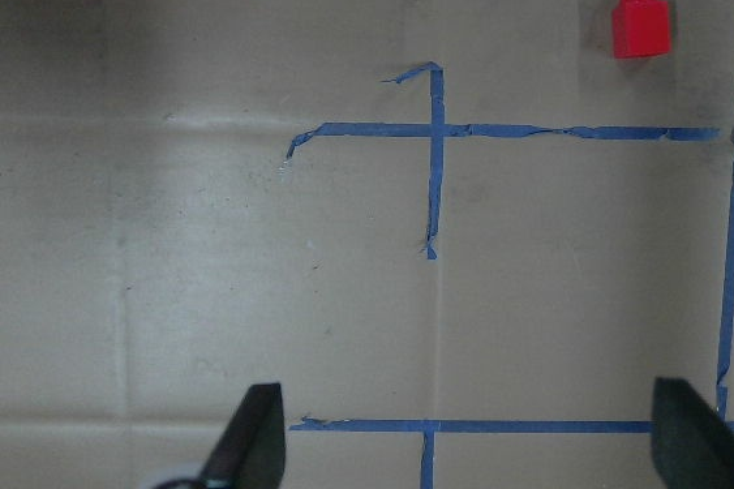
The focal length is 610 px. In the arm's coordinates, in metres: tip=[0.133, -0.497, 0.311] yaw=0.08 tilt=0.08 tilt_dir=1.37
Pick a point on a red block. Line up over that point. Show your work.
Red block: pixel (640, 17)
Going straight down, the gripper lands at: (428, 235)
Gap right in the image ≈ 0.155 m
Gap up in the image ≈ 0.158 m
Image right, in the arm's axes = (cos(yaw), sin(yaw)) = (cos(0.08), sin(0.08)) = (0.997, 0.080)
Image up, in the arm's axes = (-sin(yaw), cos(yaw)) = (-0.080, 0.997)
Move = gap right * image right + gap up * image up = 0.155 * (0.997, 0.080) + 0.158 * (-0.080, 0.997) = (0.142, 0.170) m
Goal = tip + move = (0.133, -0.497) + (0.142, 0.170) = (0.275, -0.327) m
Length of the move = sqrt(0.142^2 + 0.170^2) = 0.222 m
Lined up already (within 0.02 m)? 0.222 >= 0.02, so no
